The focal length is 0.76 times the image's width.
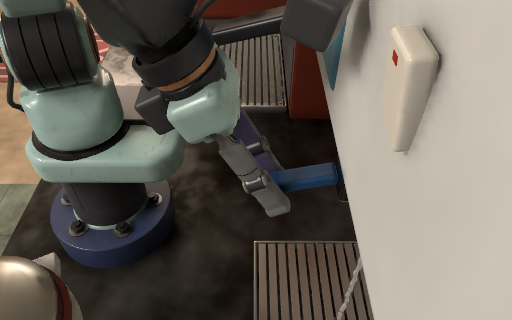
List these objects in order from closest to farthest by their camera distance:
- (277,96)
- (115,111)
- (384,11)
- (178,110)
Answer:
(384,11)
(178,110)
(115,111)
(277,96)

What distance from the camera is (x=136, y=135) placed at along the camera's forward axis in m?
0.461

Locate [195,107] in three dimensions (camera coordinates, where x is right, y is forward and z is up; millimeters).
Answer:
(-32, 207, 28)

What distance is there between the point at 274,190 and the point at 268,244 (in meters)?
0.302

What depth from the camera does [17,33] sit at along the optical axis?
1.164 feet

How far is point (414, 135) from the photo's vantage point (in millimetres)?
124

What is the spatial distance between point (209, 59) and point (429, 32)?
121mm

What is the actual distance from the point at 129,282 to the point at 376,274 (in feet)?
1.455

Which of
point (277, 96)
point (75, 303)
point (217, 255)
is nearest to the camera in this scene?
point (75, 303)

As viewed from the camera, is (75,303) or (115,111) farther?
(115,111)

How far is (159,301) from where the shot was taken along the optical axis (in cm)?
51.0

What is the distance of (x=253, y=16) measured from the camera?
0.611 feet

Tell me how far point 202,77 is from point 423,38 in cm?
12.2

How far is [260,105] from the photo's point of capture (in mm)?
781

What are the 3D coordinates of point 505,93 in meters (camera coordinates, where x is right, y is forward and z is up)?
(0.050, 0.079, 0.013)

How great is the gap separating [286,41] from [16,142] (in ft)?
5.678

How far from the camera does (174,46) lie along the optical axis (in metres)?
0.194

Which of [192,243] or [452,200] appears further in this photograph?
[192,243]

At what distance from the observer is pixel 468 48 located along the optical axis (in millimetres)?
93

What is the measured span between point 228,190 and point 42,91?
320 millimetres

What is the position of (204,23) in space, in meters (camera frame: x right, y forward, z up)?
(-0.027, 0.203, 0.071)

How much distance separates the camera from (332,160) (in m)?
0.696

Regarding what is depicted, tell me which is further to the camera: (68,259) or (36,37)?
(68,259)
